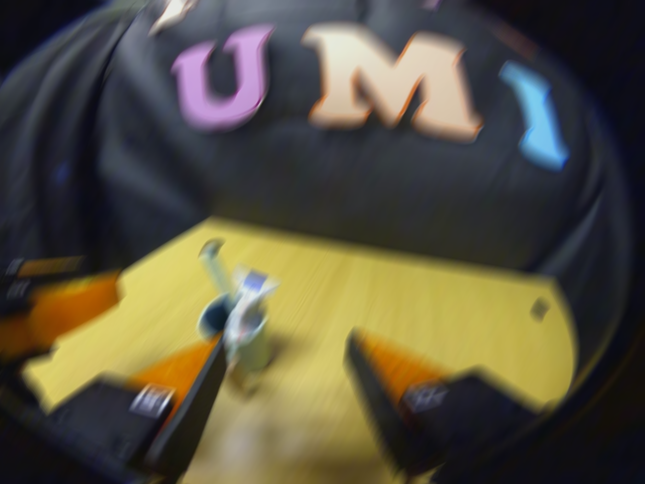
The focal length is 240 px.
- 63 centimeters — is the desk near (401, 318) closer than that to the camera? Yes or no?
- yes
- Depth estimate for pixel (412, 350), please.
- The camera is 36.1 centimeters from pixel (412, 350).
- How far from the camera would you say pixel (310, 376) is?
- I'd estimate 31.5 centimeters.
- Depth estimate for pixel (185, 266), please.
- 56.9 centimeters or so.
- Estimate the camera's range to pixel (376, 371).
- The depth is 9.8 centimeters.
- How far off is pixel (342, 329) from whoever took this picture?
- That's 41.5 centimeters.
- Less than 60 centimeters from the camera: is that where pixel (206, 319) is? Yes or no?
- yes
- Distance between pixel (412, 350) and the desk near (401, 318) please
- About 8.9 centimeters apart.
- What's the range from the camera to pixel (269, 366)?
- It's 32.9 centimeters away.
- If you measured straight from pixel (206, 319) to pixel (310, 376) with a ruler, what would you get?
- Approximately 19.7 centimeters.
